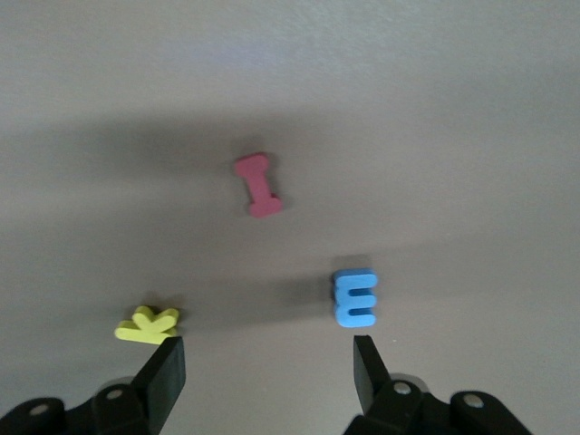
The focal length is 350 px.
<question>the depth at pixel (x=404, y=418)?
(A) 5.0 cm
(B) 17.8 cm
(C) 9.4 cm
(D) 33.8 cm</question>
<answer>C</answer>
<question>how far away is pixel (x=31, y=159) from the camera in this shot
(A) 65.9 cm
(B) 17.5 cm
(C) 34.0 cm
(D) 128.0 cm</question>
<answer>B</answer>
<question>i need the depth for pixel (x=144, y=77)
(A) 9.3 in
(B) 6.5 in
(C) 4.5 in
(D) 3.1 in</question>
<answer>B</answer>
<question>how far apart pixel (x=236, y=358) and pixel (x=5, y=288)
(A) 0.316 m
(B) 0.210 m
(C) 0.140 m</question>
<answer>C</answer>
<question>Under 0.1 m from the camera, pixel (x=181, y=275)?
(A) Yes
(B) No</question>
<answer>B</answer>
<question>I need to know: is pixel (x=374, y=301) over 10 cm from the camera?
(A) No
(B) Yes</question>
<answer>B</answer>
